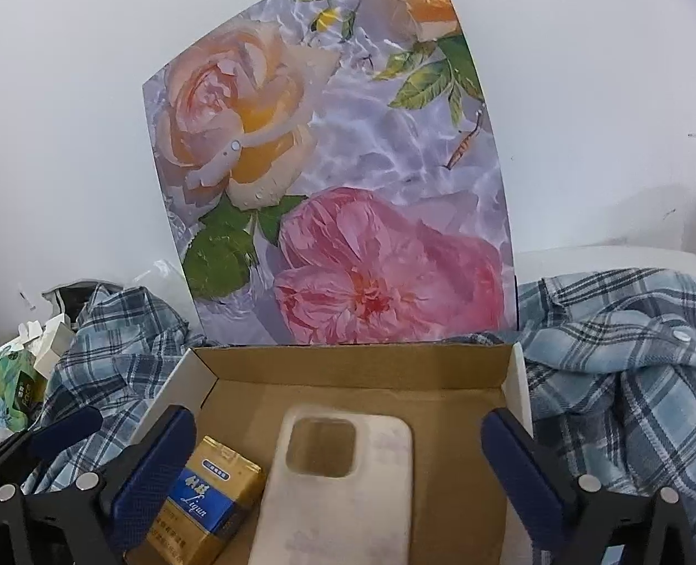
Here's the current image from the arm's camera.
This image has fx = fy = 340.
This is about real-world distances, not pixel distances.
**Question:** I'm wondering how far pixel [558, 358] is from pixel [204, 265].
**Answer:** ~29.9 cm

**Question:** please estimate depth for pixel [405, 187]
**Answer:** ~21.6 cm

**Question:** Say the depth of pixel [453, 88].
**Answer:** ~18.2 cm

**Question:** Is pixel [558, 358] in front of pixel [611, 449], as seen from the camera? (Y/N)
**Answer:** N

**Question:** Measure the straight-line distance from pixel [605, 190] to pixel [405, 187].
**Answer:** ~21.6 cm

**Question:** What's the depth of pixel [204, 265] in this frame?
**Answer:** ~30.6 cm

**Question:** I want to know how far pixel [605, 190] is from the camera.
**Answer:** ~25.3 cm

